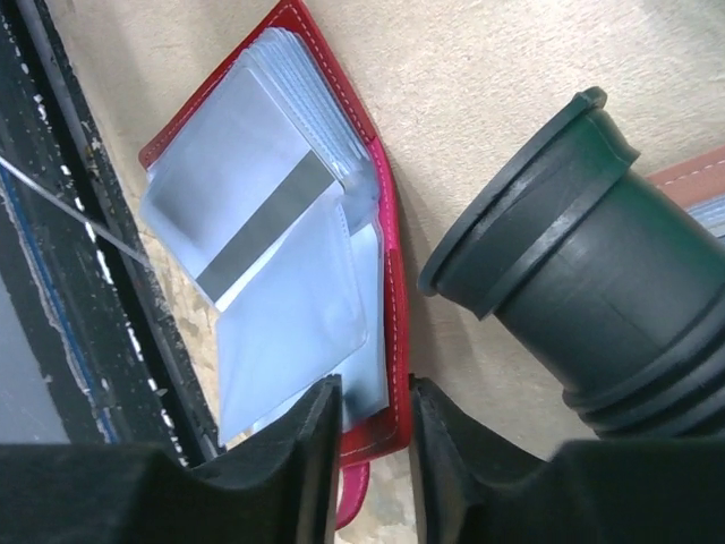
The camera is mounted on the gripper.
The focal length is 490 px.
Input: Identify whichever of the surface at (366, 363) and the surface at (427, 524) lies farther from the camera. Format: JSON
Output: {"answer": "surface at (366, 363)"}
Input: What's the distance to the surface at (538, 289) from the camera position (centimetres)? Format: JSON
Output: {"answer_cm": 8.6}
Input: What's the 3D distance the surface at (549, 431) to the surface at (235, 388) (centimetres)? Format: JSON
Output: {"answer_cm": 11.0}
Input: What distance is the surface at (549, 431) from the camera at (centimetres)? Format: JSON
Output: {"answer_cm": 16.1}
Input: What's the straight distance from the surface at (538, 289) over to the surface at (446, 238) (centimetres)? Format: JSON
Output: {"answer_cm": 1.9}
